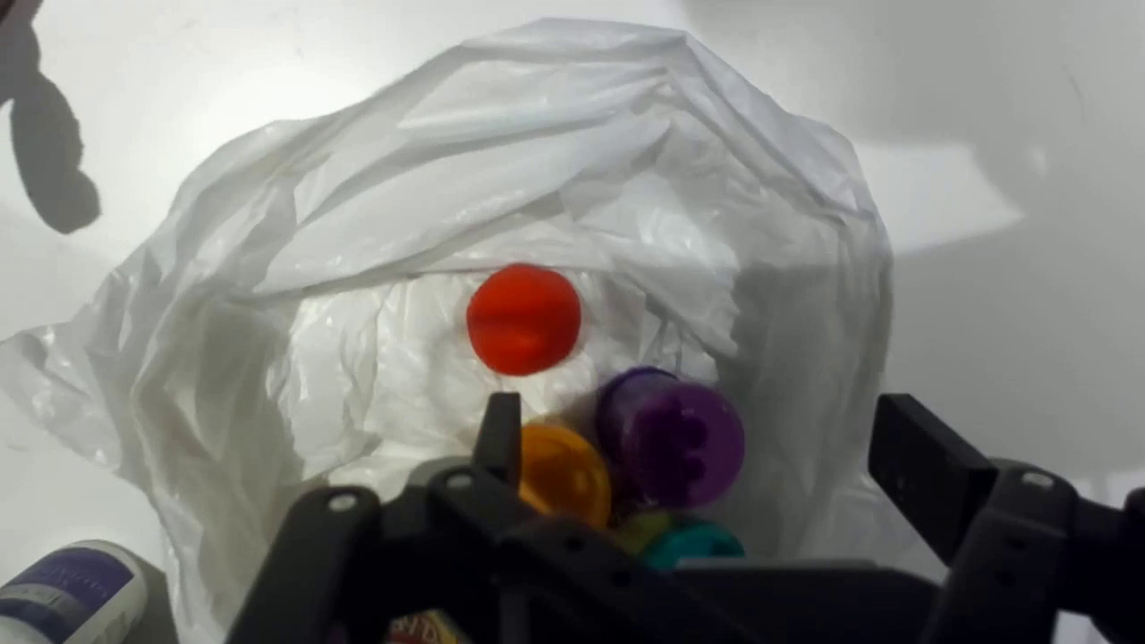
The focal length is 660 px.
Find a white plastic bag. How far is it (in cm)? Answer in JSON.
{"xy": [260, 372], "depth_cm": 26.5}
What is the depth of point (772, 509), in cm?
28.5
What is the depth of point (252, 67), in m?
0.259
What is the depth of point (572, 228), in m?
0.258
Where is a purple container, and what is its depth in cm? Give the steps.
Position in the image: (669, 427)
Endpoints: (646, 496), (688, 383)
Apparent size = √((688 − 646)² + (496 − 383)²) = 121 px
Physical size ≈ 4.4 cm
Depth = focal length × physical size ÷ apparent size = 660 × 4.4 ÷ 121 = 24.0 cm
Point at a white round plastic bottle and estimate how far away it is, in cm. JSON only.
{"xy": [73, 602], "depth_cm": 24.0}
